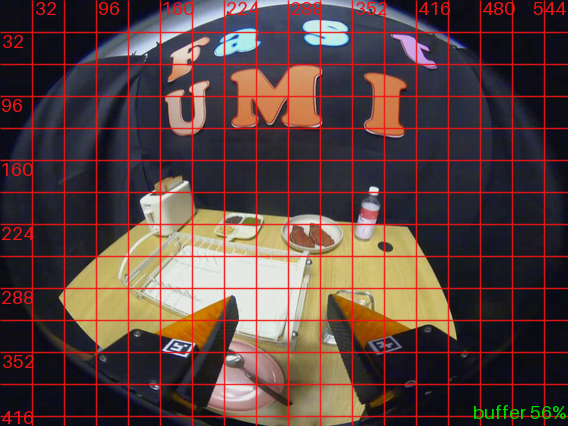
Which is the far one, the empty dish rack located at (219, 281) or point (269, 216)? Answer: Point (269, 216)
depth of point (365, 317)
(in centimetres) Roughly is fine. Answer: 10 centimeters
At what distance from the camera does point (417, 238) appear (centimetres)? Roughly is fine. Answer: 70 centimeters
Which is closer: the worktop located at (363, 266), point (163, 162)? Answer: The worktop located at (363, 266)
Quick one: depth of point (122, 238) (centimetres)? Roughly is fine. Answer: 57 centimeters
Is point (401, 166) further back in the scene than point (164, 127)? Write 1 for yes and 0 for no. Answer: 0
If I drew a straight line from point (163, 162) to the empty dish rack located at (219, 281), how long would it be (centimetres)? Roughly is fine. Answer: 81 centimeters
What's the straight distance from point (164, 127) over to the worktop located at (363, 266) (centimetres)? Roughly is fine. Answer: 107 centimeters
